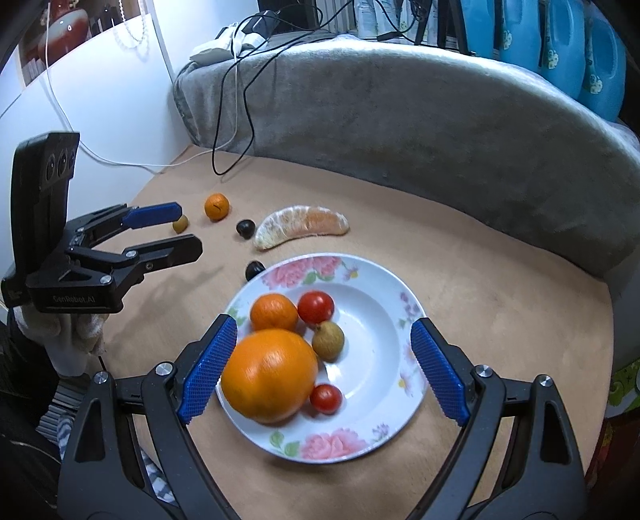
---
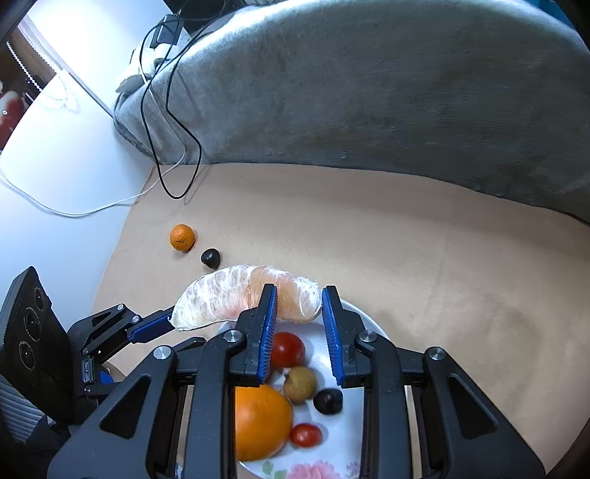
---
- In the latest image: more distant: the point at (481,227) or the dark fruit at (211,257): the dark fruit at (211,257)
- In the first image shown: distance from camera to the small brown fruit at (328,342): 182 mm
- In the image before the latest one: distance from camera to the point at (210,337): 89 mm
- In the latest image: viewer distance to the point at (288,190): 275 mm
